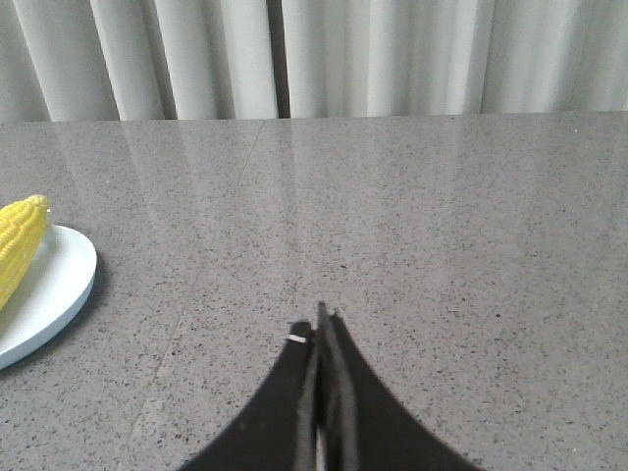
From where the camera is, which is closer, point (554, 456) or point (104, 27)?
point (554, 456)

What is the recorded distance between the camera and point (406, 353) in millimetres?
327

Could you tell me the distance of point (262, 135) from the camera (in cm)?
66.9

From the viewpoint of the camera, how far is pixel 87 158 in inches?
24.83

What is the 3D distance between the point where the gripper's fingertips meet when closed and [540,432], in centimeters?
22.1

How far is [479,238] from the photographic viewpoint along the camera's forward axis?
0.436 m

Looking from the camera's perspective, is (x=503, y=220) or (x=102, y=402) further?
(x=503, y=220)

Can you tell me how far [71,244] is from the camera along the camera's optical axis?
43.5 centimetres

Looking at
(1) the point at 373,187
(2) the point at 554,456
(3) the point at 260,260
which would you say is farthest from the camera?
(1) the point at 373,187

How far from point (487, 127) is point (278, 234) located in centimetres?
36.5

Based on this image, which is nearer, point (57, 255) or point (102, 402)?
point (102, 402)

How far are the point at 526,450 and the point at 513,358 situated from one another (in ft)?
0.216

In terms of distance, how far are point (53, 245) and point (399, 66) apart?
0.497m

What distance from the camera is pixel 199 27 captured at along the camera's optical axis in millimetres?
685

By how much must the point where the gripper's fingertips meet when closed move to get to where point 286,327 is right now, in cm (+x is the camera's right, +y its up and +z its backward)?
(-2.1, -4.4, -23.8)

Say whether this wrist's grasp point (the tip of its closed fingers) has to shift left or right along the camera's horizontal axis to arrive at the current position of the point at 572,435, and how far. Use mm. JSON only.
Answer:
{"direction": "right", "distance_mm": 144}

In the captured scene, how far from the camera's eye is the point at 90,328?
36.3 cm

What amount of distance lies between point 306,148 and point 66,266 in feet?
1.053

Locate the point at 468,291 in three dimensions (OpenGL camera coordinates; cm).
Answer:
(12.3, -5.3, -37.7)

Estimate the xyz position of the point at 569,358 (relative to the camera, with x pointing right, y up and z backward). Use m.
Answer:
(0.169, -0.088, -0.318)

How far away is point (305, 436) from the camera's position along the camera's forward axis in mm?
69

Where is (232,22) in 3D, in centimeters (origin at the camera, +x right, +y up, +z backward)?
(-10.8, 27.8, -66.9)

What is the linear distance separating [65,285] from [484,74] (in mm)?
598

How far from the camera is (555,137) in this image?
24.30 inches

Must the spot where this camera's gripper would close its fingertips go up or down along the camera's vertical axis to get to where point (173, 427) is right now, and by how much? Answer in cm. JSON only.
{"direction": "down", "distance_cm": 8.9}

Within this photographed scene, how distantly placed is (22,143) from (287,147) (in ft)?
1.244

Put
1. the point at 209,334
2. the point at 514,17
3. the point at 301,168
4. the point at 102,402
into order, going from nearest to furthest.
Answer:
the point at 102,402
the point at 209,334
the point at 301,168
the point at 514,17
